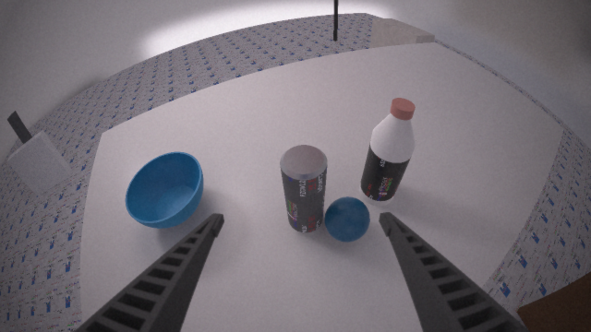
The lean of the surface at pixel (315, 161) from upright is 90°.
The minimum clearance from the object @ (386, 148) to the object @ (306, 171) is 7.4 cm.
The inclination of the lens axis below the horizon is 48°.
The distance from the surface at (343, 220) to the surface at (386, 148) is 10.5 cm.
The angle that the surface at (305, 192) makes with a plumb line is 0°.
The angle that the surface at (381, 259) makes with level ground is 0°.
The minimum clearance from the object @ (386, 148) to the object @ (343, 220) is 3.2 cm.
